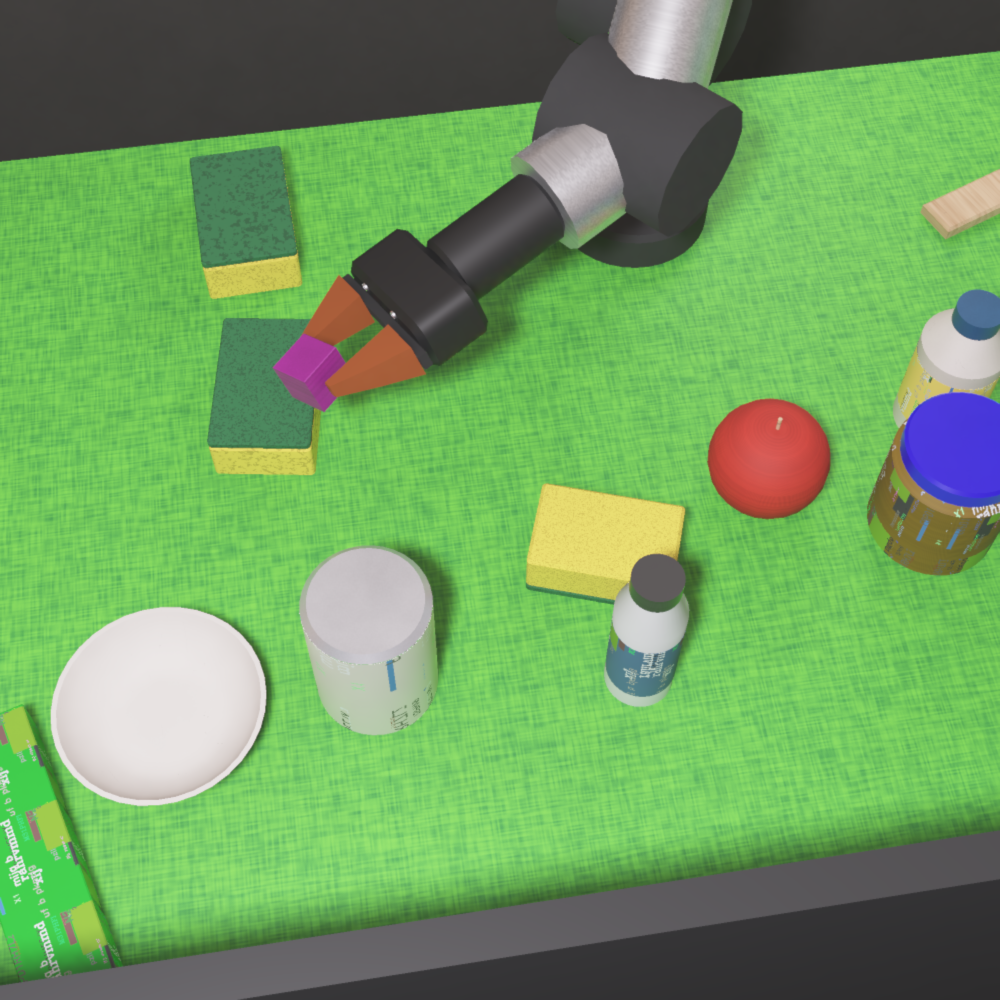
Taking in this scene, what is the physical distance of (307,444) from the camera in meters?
0.978

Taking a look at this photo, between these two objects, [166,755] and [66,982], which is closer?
[66,982]

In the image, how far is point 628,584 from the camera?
851mm

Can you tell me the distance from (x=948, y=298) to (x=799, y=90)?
22.4 centimetres

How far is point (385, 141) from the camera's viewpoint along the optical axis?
1.165m

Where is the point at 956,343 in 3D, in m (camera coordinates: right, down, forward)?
(0.285, -0.098, 0.948)

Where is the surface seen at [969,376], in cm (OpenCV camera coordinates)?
(29.5, -7.8, 95.3)

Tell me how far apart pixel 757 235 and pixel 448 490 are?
0.314 m

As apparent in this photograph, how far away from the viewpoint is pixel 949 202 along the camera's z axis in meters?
1.120

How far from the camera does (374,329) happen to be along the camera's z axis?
107.3cm

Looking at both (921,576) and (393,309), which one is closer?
(393,309)

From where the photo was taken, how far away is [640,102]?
857mm

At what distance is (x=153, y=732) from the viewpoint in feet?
2.993

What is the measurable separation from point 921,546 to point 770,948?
0.352 meters

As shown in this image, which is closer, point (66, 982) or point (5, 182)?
point (66, 982)

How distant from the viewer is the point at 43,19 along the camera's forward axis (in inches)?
57.60

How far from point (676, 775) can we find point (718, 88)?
0.573m

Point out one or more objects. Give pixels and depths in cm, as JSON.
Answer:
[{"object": "bottle", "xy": [954, 354], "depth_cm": 95.0}]
